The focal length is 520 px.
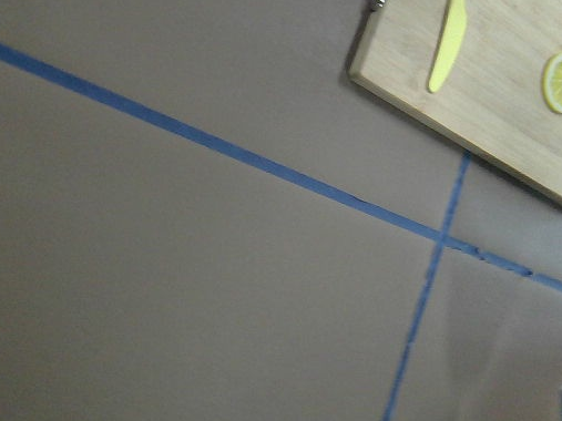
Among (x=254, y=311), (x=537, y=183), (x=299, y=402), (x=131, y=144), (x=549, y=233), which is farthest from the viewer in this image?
(x=549, y=233)

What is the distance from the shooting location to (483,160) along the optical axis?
49.3cm

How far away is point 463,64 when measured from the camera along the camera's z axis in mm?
451

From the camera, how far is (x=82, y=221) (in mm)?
349

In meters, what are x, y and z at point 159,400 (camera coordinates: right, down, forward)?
(-0.091, 0.142, 0.386)

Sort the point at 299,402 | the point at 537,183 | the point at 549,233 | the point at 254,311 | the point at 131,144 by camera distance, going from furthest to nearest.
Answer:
the point at 549,233 > the point at 537,183 > the point at 299,402 > the point at 254,311 > the point at 131,144

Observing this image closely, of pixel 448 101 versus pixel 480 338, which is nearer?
pixel 448 101

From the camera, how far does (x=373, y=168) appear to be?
17.43 inches

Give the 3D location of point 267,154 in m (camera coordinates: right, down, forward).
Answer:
(-0.010, -0.044, 0.400)

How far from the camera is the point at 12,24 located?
0.32 m

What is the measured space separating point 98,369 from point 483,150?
14.66 inches

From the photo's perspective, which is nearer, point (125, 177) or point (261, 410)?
point (125, 177)

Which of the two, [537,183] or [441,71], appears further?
[537,183]

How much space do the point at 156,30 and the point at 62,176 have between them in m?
0.12

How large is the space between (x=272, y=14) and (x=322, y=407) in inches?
12.84

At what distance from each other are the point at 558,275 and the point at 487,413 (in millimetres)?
164

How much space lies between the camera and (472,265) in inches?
19.83

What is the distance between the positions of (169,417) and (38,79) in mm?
260

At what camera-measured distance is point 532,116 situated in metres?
0.49

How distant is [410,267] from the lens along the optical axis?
47.2cm

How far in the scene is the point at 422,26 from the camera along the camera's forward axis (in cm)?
42.8

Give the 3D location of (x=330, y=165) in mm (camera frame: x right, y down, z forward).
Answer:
(41, -37, 425)

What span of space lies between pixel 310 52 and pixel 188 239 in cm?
17.5
